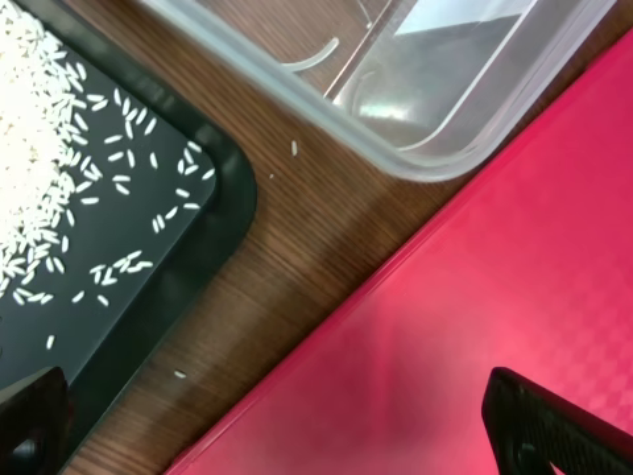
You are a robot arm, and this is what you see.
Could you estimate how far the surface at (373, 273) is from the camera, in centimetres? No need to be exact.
It's about 22 cm away.
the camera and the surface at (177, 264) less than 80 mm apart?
No.
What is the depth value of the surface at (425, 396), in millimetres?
That's 245 mm.
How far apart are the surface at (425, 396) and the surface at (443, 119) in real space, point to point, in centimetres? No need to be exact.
roughly 15 cm
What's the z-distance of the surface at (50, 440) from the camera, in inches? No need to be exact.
That's 3 in.
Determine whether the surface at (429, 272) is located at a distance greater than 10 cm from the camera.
Yes.
